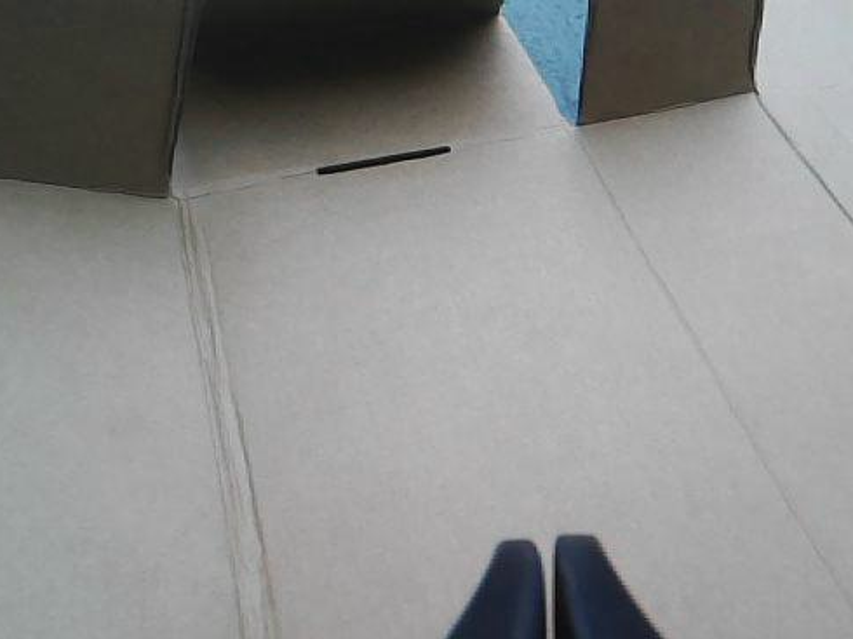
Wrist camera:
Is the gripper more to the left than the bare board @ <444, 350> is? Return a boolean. False
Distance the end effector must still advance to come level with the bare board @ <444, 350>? 20.9 centimeters
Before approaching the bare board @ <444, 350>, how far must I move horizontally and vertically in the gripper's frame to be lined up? 3.6 centimeters left / 3.5 centimeters down
